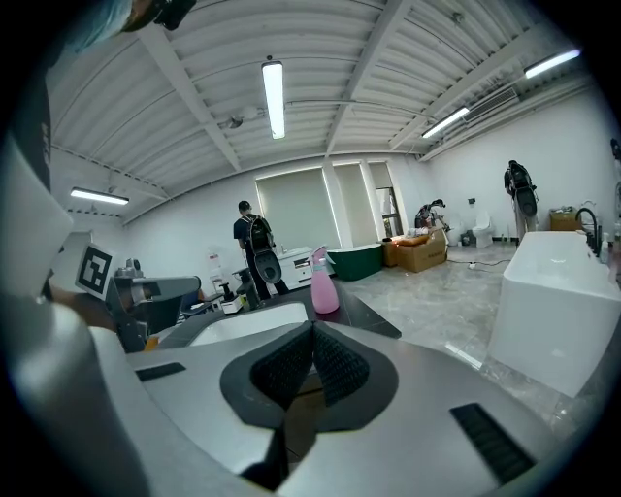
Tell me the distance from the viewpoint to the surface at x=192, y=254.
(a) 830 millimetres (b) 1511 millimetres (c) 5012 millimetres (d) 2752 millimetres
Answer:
d
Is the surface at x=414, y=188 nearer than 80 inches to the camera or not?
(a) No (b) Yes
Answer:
a
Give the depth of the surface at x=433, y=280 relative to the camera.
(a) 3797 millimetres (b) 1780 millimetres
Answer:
b
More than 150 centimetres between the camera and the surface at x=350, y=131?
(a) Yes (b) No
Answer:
a
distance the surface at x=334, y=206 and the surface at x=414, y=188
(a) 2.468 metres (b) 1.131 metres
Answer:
a
